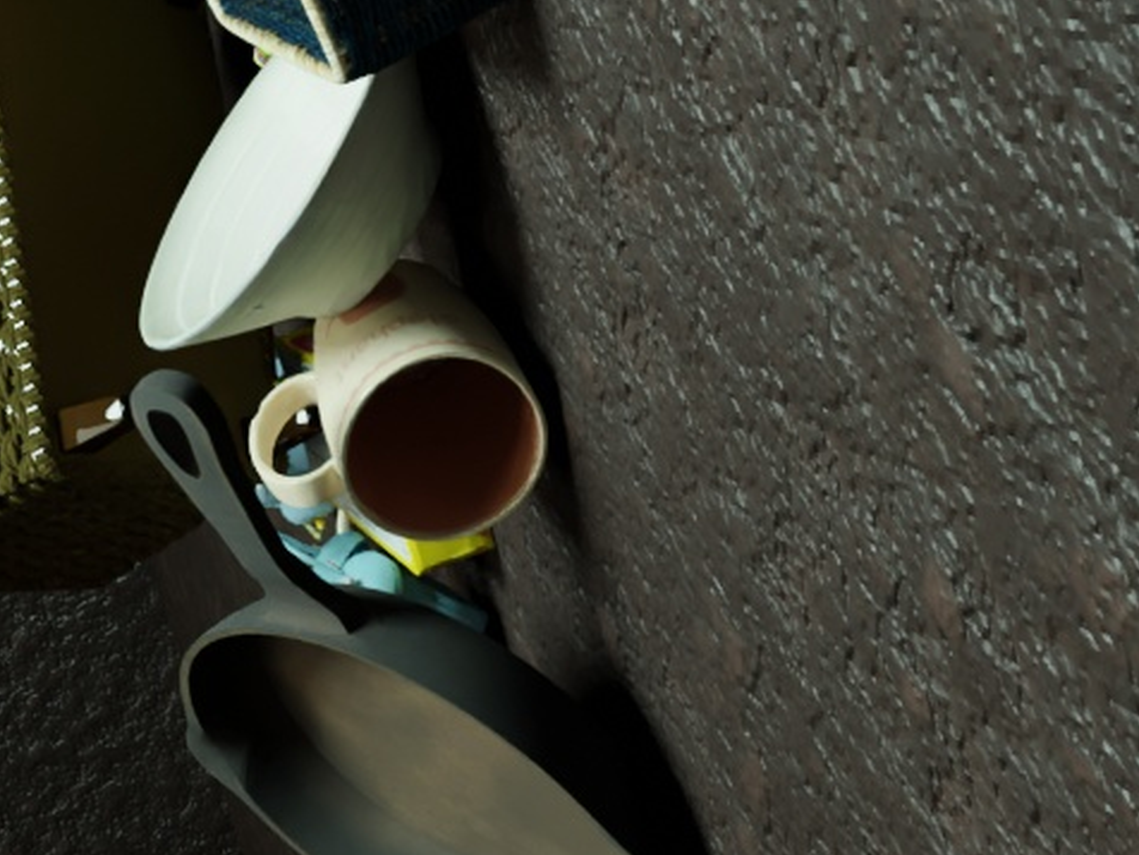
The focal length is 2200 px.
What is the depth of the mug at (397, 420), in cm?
87.2
